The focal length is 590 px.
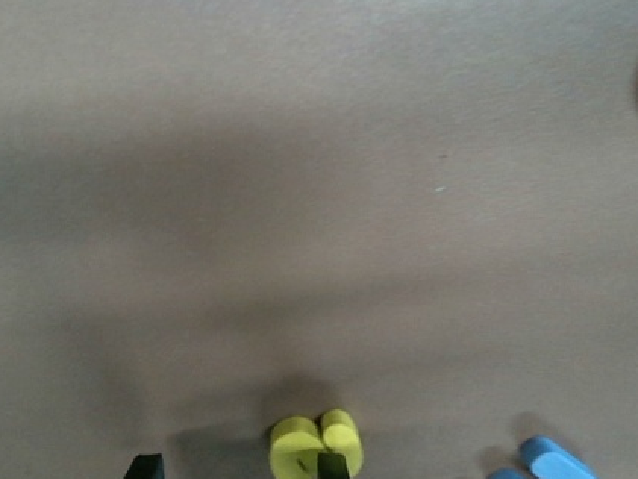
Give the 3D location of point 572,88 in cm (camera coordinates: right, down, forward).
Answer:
(5.8, -3.4, 14.0)

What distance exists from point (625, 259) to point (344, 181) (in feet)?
0.25

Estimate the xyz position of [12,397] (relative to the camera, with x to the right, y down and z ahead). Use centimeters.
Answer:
(-8.1, 4.2, 14.8)

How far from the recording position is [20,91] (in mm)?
127

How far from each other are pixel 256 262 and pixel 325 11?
6.0cm

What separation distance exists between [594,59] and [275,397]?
113 millimetres

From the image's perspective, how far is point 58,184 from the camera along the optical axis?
0.13 m

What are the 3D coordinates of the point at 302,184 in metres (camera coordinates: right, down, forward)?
(-0.004, -0.013, 0.140)

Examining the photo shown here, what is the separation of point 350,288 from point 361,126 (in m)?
0.04

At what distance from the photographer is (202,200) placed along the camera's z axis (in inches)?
5.45

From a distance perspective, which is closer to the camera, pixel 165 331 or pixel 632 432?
pixel 165 331

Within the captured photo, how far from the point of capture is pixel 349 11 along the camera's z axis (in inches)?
5.12

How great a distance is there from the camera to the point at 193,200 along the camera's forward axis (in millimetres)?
138

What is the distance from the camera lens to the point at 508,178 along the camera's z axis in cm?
14.5

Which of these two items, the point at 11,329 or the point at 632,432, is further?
the point at 632,432

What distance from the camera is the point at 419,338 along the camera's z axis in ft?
0.51

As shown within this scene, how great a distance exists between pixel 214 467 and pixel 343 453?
37 millimetres

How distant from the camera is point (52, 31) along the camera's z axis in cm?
12.5

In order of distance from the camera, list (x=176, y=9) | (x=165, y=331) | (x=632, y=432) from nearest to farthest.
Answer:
1. (x=176, y=9)
2. (x=165, y=331)
3. (x=632, y=432)

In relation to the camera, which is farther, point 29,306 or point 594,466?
point 594,466

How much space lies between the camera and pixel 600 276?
0.15 meters

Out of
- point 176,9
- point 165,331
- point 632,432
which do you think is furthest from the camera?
point 632,432

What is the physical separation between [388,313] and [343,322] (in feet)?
0.04
